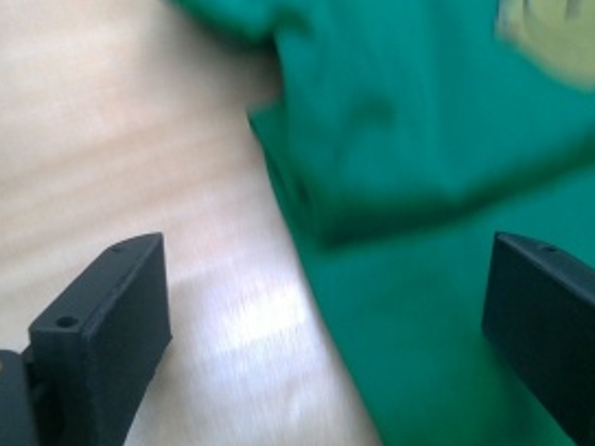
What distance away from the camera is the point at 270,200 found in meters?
0.12

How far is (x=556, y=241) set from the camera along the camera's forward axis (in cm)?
10.9

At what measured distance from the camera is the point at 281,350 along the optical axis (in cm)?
10.6

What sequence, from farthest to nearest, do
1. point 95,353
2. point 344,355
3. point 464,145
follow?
point 464,145
point 344,355
point 95,353

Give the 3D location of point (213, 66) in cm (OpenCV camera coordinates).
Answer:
(-2.5, -4.6, 14.1)

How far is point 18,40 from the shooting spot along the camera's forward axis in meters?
0.14

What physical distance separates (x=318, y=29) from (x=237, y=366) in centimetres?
9.5

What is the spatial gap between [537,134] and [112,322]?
11.7cm

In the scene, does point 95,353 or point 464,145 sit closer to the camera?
point 95,353

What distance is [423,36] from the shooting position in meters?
0.14

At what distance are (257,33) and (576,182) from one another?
0.315ft

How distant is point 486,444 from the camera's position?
0.09 meters

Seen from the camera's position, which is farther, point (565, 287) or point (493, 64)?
point (493, 64)

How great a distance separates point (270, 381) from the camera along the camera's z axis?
0.339ft

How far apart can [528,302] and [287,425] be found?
0.05 metres

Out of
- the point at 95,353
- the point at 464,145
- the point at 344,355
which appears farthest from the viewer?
the point at 464,145

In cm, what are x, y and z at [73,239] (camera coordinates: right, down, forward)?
(-5.5, 0.4, 11.4)

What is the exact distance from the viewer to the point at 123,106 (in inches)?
5.23

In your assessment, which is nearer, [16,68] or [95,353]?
[95,353]

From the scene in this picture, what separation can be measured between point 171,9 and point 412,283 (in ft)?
0.38

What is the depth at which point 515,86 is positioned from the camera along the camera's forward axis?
0.14m

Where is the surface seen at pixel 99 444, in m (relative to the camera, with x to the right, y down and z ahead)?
(-0.027, 0.031, 0.063)
